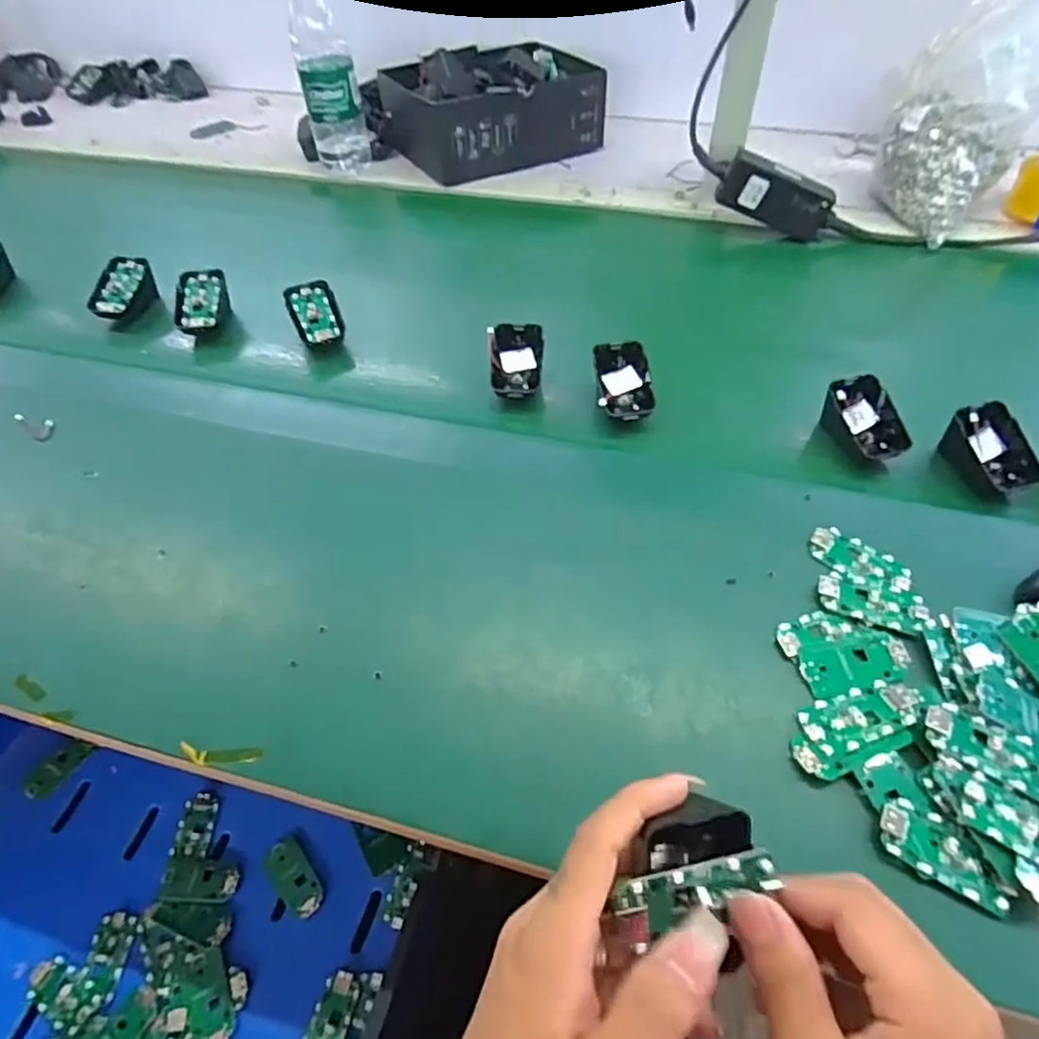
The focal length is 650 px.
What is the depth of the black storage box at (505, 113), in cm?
84.9
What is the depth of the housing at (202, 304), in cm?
62.9
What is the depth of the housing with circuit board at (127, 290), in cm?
65.2
